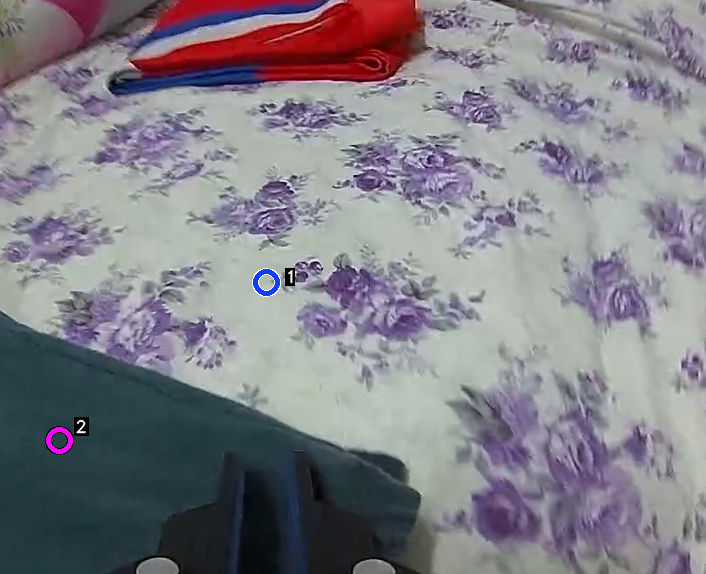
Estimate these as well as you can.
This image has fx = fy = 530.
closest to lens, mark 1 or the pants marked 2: pants marked 2
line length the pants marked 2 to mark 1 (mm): 98
